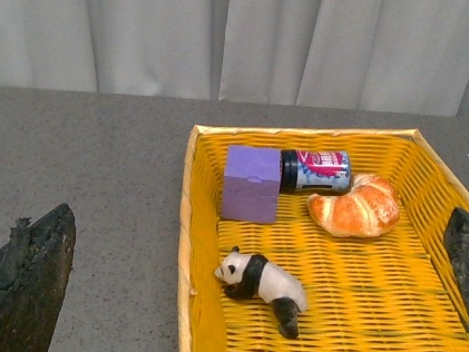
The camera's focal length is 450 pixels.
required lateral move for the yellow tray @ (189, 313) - left
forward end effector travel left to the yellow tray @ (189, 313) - 13.6 cm
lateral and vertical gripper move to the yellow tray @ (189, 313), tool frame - left: 2.8 cm and down: 20.2 cm
